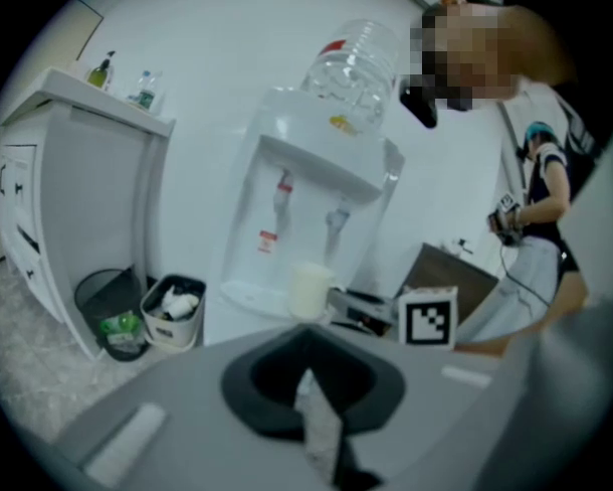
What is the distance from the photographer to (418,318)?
0.12m

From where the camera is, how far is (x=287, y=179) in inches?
8.15

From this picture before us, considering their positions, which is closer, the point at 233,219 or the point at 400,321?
the point at 400,321

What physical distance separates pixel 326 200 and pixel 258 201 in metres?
0.13

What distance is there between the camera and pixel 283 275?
1.057ft

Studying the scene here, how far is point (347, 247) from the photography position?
322 millimetres

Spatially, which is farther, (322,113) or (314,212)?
(314,212)

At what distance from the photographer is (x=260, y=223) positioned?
0.919ft

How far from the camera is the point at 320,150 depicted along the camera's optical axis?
22.3cm

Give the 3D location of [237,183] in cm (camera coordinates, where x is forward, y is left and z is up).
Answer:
(22.9, 11.3, 10.3)

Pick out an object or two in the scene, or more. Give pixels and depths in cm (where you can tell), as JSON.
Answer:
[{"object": "water dispenser", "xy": [317, 182]}, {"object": "cup", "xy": [310, 291], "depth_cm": 26.2}]

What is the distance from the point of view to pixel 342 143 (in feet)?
0.73

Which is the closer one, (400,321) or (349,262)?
(400,321)

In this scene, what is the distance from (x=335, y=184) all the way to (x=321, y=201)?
4.1 cm

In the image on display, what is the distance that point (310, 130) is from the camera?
208 mm

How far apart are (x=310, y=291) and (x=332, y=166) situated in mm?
218

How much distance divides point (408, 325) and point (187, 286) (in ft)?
2.10

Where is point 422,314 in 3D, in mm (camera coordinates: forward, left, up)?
(117, -112, -66)
